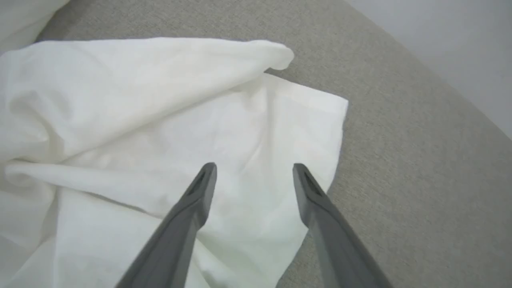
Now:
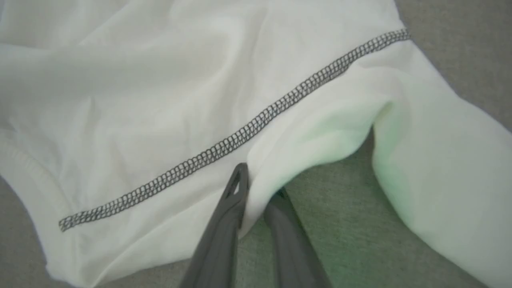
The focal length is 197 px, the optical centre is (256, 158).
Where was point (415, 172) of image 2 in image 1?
out of view
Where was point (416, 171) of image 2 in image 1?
out of view
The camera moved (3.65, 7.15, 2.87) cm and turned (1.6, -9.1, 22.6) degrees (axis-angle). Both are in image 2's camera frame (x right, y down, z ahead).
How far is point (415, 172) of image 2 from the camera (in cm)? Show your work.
In image 1: out of view, so can't triangulate
Estimated depth ≈ 9.1 cm
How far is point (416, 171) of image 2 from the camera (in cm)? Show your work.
In image 1: out of view, so can't triangulate
Estimated depth ≈ 9.1 cm
